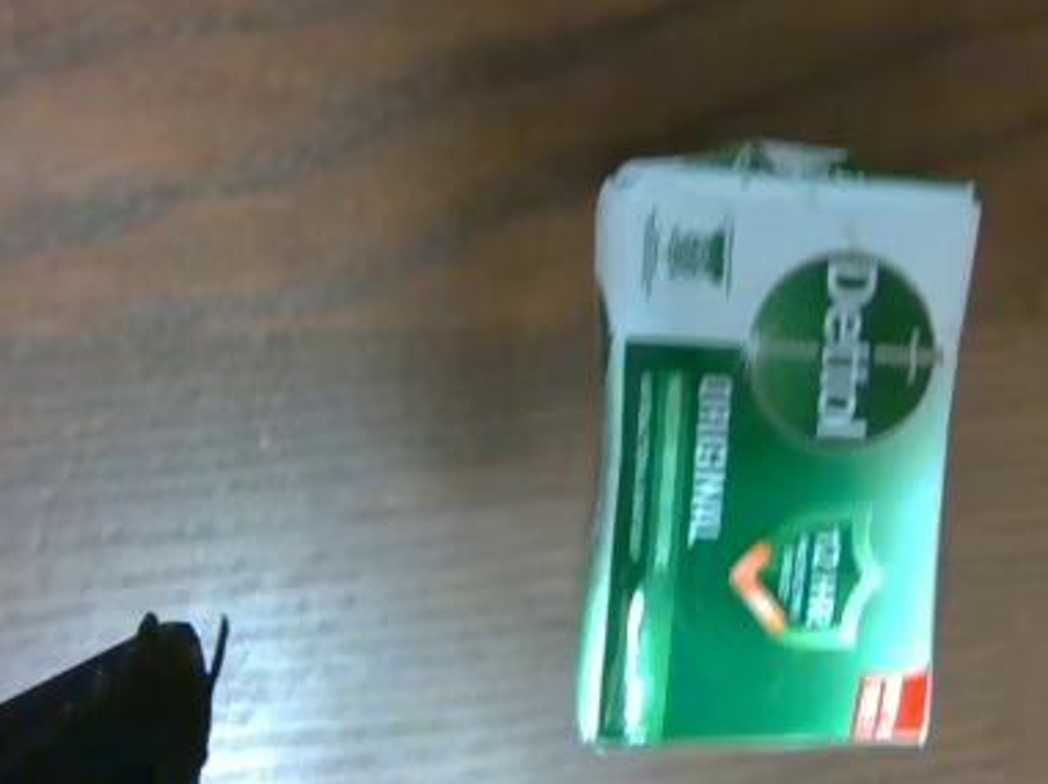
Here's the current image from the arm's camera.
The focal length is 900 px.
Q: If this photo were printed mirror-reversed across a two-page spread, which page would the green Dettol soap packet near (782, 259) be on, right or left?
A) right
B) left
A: B
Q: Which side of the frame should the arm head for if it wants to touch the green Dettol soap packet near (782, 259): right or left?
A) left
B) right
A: B
